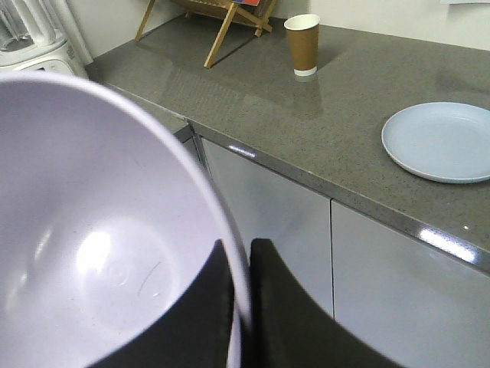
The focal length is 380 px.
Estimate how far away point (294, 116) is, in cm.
87.1
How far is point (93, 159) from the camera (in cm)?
15.6
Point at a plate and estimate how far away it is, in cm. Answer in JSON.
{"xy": [438, 141], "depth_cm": 71.3}
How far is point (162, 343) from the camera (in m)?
0.065
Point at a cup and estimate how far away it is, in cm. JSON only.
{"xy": [302, 27], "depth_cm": 97.2}
